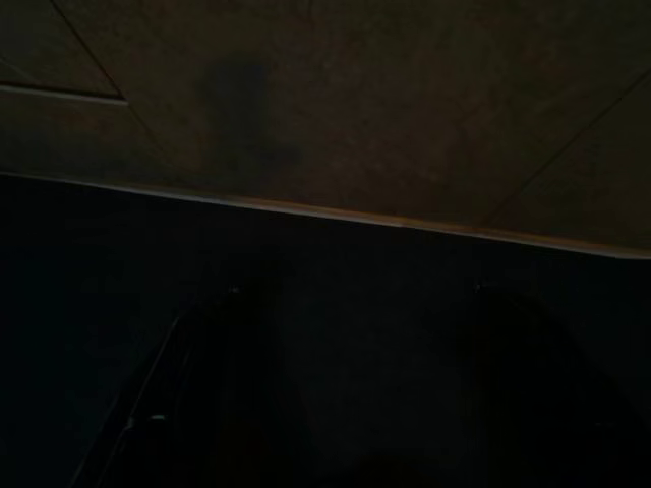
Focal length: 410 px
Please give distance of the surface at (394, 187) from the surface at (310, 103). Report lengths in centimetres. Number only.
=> 21.3
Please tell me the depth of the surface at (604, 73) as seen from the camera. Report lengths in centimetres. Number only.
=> 35.4
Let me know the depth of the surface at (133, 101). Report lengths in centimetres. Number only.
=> 47.8
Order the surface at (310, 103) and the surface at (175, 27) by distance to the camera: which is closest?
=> surface at (175, 27)
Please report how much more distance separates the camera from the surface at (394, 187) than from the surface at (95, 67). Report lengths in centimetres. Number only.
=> 17.2
